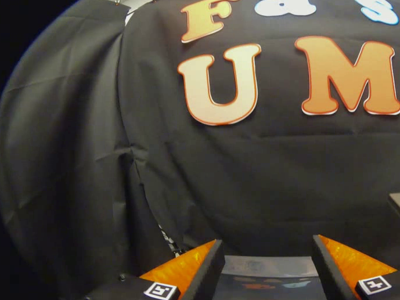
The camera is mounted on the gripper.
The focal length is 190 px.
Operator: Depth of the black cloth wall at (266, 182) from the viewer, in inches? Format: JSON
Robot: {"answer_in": 26.5}
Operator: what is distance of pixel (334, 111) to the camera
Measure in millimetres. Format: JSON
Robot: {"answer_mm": 497}
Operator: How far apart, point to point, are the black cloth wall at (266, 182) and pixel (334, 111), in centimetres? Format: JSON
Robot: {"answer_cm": 39.0}
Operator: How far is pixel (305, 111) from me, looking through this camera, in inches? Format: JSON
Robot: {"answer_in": 21.5}
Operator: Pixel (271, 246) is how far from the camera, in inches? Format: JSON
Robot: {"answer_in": 28.9}
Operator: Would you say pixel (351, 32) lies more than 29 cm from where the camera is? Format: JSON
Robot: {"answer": true}
